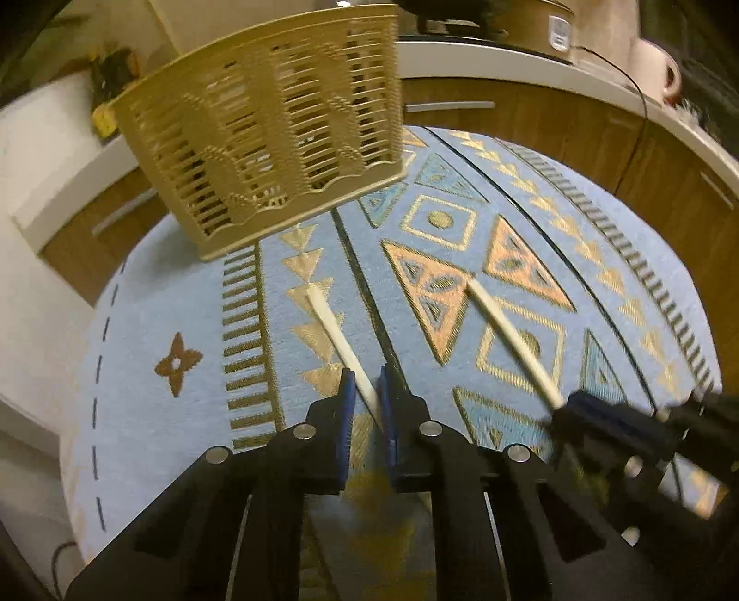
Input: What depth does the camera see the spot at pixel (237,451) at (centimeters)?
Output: Around 11.4 centimeters.
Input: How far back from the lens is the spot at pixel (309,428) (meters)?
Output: Around 0.081 meters.
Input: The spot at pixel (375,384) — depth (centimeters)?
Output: Around 12.7 centimeters.
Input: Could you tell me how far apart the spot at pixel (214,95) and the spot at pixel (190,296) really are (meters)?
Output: Around 0.136 meters.
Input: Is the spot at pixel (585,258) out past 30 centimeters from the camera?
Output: No.
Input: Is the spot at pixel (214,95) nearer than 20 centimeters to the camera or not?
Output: Yes.
